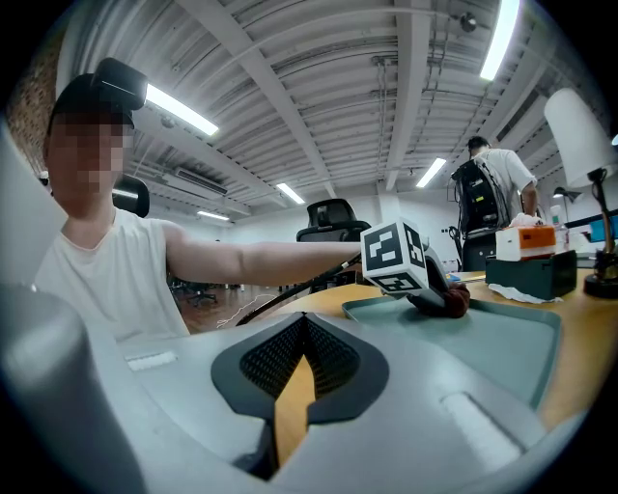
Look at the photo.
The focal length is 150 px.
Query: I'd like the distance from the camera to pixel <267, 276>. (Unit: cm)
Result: 25.7 cm
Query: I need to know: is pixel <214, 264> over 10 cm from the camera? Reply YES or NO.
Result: YES
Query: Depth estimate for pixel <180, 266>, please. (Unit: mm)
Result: 210 mm
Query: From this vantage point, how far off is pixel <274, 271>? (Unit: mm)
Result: 253 mm
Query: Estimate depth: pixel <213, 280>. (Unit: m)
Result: 0.237 m
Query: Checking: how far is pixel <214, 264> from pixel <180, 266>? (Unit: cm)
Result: 6.7 cm
